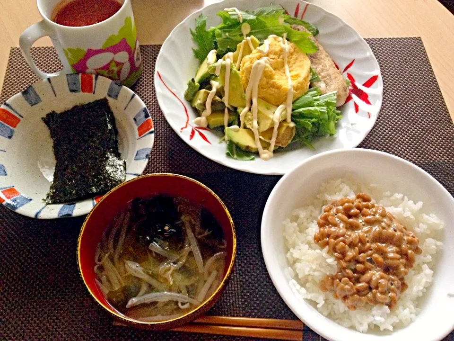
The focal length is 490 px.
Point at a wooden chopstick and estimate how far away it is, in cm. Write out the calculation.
Location: (252, 322)
Opposite edges: (192, 321), (303, 325)
Apparent span = sqrt((303 - 192)^2 + (325 - 321)^2) = 111 px
Physical span: about 8.8 cm
Distance = focal length * physical span / apparent span = 490 * 8.8 / 111 = 38.8 cm
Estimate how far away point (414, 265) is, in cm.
39.1
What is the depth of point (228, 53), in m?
0.513
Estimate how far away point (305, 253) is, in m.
0.391
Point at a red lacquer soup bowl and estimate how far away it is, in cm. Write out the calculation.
Location: (121, 203)
Opposite edges: (77, 257), (228, 211)
Apparent span = sqrt((228 - 77)^2 + (257 - 211)^2) = 158 px
Physical span: about 12.1 cm
Distance = focal length * physical span / apparent span = 490 * 12.1 / 158 = 37.5 cm
